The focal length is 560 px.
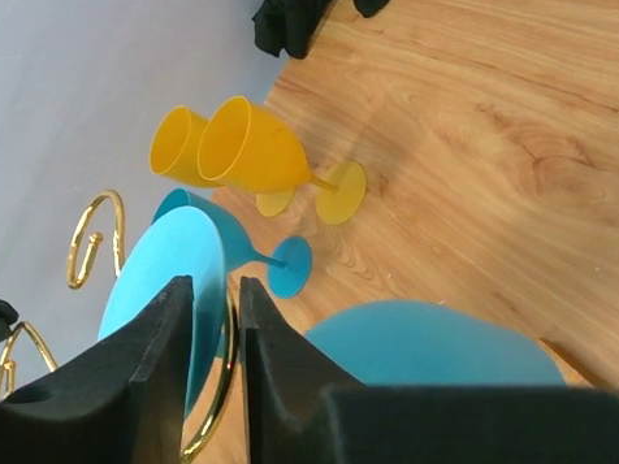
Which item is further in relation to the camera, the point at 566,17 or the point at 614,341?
the point at 566,17

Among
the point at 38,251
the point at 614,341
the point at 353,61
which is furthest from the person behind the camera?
the point at 38,251

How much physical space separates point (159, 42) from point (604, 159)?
21.78 inches

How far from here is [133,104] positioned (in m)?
0.759

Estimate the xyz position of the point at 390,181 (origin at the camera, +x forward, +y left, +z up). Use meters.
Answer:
(0.584, -0.081, 0.052)

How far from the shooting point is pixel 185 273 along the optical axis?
156mm

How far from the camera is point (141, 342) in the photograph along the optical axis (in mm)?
92

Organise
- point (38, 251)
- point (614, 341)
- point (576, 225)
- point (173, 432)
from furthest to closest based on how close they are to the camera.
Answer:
1. point (38, 251)
2. point (576, 225)
3. point (614, 341)
4. point (173, 432)

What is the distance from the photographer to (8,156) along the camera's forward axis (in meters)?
0.706

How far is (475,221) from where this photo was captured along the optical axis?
50.3cm

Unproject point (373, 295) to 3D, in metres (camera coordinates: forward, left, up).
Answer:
(0.559, -0.060, -0.062)

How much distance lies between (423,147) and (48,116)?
48.6 cm

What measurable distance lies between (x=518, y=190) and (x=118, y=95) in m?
0.528

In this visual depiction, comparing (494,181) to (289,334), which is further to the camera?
(494,181)

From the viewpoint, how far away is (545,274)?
447 millimetres

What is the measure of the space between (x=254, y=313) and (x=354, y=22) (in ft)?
2.146

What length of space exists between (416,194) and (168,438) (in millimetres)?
484

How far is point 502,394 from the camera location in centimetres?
3.5

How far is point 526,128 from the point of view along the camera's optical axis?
493mm

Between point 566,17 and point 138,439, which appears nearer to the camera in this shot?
point 138,439

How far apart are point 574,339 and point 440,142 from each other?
0.218 meters

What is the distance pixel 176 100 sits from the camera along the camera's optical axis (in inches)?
31.08

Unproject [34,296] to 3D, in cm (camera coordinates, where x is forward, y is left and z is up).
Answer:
(82.6, 42.8, -10.2)
